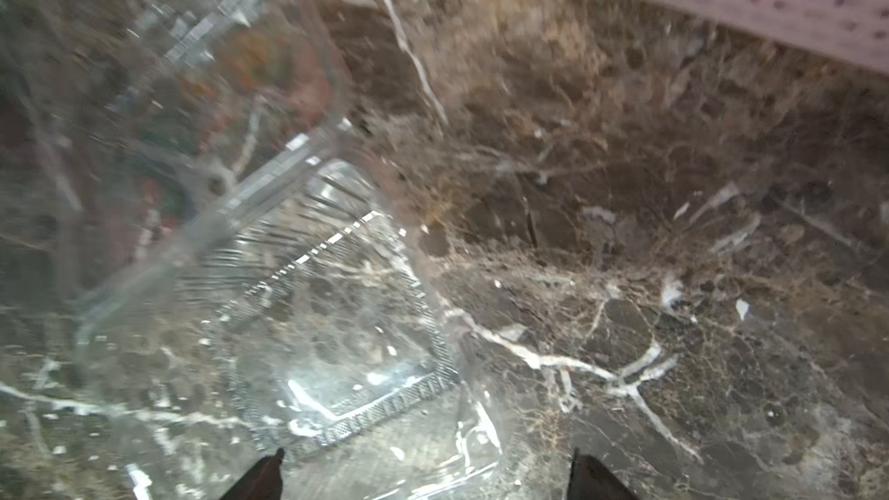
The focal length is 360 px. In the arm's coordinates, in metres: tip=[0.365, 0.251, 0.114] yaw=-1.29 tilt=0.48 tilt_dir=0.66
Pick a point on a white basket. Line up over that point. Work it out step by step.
White basket: at (843, 0)
Going straight down, the gripper lands at: (459, 369)
Error right in the image ~ 0.153 m
Error up in the image ~ 0.152 m
Image right, in the arm's axes = (cos(yaw), sin(yaw)) = (cos(-1.29), sin(-1.29)) = (0.277, -0.961)
Image up, in the arm's axes = (-sin(yaw), cos(yaw)) = (0.961, 0.277)
Move = error right * image right + error up * image up = 0.153 * (0.277, -0.961) + 0.152 * (0.961, 0.277) = (0.188, -0.105) m
Goal = tip + move = (0.365, 0.251) + (0.188, -0.105) = (0.553, 0.146) m
Length of the move = sqrt(0.188**2 + (-0.105)**2) = 0.215 m
Already lined up (within 0.02 m)? 0.215 >= 0.02, so no
